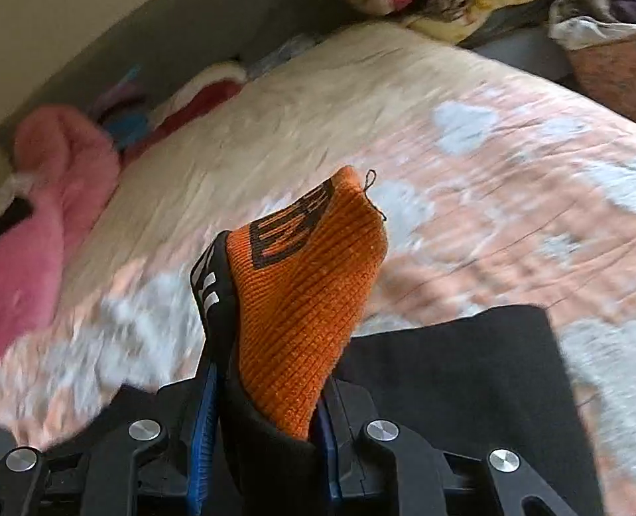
Would pixel (498, 273) be farther from the viewpoint than pixel (412, 28)? Return a boolean.
=> False
Which one is closer to the lens, pixel (353, 285) or pixel (324, 140), in this image?
=> Pixel (353, 285)
Which of these is closer to the viewer: pixel (168, 81) or pixel (193, 316)?
=> Pixel (193, 316)
Find the distance between pixel (95, 277) and the camera. (Unit: inches)
=> ~28 inches
